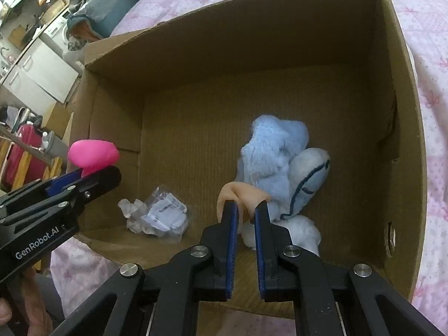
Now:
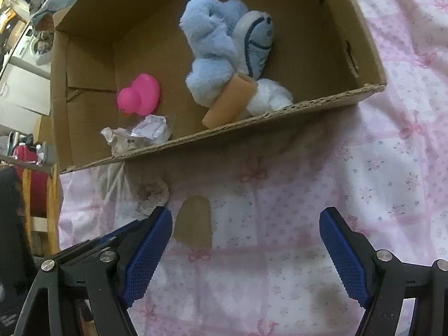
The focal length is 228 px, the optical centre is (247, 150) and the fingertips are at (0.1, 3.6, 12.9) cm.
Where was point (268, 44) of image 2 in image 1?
[317, 188]
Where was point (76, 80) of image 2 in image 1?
[98, 134]
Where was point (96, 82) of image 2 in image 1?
[119, 138]
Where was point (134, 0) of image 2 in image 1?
[183, 65]
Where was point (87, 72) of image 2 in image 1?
[112, 126]
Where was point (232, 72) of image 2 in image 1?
[275, 212]
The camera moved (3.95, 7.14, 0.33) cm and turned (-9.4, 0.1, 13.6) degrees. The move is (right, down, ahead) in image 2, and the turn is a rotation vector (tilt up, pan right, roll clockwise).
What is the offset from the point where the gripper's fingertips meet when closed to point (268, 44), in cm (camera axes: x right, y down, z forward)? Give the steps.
Same point in image 1: (317, 188)
Lens distortion: too large to triangulate
Depth ~ 16.4 cm
Right of the camera ~ 1.7 cm
Down from the camera ~ -8.4 cm
Offset = (right, down, depth) - fingertips = (1.7, -8.4, 16.4) - (0.1, 3.6, 12.9) = (1.6, -12.0, 3.5) cm
Would the fingertips close on that exact spot? no
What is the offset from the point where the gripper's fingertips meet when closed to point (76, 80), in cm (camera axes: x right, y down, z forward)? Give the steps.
Same point in image 1: (98, 134)
Lens distortion: too large to triangulate
Depth ~ 21.0 cm
Right of the camera ~ -20.9 cm
Down from the camera ~ -8.6 cm
Offset = (right, down, depth) - fingertips = (-20.9, -8.6, 21.0) - (0.1, 3.6, 12.9) = (-21.0, -12.2, 8.1) cm
Would the fingertips close on that exact spot? no
